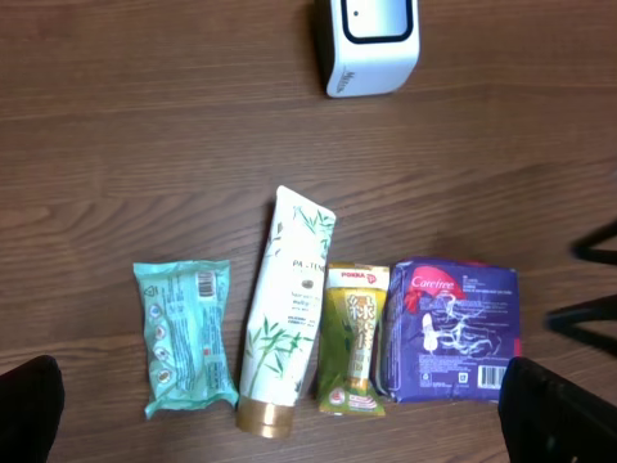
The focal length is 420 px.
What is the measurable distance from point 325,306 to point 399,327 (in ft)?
0.214

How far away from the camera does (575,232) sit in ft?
1.633

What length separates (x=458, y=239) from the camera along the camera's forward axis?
46.0 cm

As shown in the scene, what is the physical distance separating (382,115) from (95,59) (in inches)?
11.97

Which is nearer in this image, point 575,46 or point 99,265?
point 99,265

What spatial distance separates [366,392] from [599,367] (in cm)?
29.3

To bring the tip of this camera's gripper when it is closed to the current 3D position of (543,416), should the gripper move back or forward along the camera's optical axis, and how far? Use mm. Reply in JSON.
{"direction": "back", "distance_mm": 21}

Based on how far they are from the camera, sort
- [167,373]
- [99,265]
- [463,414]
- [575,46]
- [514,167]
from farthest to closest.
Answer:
1. [575,46]
2. [514,167]
3. [463,414]
4. [99,265]
5. [167,373]

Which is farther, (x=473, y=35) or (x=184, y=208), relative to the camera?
(x=473, y=35)

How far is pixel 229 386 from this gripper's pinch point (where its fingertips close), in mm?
275

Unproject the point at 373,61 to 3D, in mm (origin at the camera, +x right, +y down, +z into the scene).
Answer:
(62, -165, 410)

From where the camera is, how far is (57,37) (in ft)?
1.296

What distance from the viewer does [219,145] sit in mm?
415

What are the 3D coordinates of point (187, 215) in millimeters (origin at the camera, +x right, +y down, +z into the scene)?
(-117, -15, 394)

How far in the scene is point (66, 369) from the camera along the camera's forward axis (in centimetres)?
34.3

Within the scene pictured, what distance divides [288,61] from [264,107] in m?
0.062

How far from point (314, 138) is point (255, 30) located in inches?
5.38

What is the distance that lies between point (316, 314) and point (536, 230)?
0.284 meters

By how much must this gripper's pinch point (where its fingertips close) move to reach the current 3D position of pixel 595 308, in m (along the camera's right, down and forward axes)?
(0.193, 0.015, 0.187)

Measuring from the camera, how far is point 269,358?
350 millimetres

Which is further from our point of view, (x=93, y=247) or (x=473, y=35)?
(x=473, y=35)

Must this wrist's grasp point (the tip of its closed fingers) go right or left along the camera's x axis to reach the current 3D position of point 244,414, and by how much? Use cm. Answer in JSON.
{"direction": "left", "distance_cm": 4.4}

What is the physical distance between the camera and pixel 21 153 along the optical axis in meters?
0.367

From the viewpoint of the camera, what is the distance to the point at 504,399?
86 millimetres

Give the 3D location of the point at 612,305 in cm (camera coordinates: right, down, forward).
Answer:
(18.8, 4.6, 27.3)

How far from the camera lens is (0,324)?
0.337 m

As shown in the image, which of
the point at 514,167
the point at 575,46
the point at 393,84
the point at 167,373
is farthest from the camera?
the point at 575,46
